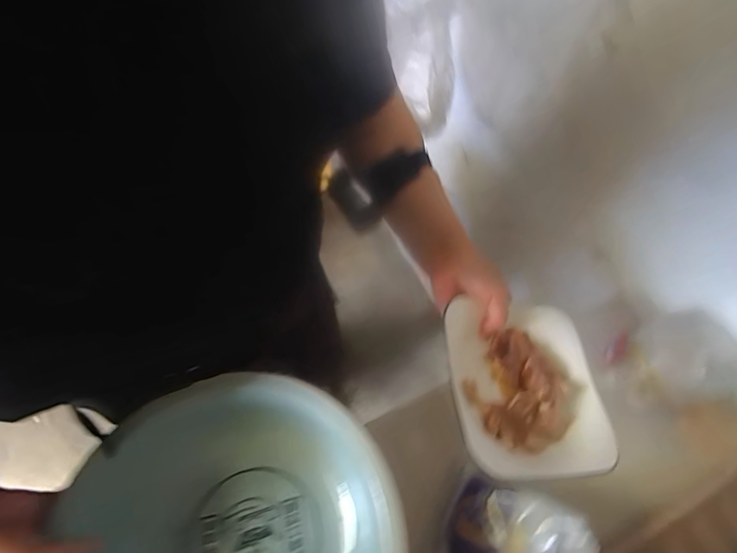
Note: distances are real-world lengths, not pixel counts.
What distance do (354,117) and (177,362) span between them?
0.31 meters

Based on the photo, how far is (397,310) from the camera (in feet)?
4.10

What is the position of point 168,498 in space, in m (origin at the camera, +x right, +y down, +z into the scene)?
(-0.210, 0.234, 0.423)

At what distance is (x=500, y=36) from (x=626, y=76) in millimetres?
153

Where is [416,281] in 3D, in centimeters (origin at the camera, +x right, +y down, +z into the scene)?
(15.3, 1.6, 127.6)

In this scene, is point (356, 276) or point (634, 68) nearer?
point (634, 68)

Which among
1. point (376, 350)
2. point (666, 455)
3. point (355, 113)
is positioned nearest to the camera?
point (355, 113)

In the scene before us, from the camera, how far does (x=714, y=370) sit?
441 millimetres

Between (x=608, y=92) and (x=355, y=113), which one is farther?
(x=608, y=92)

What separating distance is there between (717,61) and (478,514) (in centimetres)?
50.5

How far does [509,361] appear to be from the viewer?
1.314ft

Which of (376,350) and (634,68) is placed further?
(376,350)

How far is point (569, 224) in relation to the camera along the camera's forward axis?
0.60m

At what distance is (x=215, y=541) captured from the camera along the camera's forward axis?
1.374 feet

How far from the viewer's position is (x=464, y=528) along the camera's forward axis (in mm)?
429

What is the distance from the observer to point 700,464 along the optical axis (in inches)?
18.51

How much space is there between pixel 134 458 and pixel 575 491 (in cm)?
51.0

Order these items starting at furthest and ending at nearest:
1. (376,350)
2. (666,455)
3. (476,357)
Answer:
(376,350)
(666,455)
(476,357)

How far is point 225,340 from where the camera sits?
42.9 cm

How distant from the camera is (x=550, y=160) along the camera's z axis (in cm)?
58.8

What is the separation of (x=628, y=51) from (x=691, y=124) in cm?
10.8

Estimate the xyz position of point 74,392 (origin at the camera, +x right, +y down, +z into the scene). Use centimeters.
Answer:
(-23.2, 9.2, 31.8)

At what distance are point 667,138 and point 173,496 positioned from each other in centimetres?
66.5
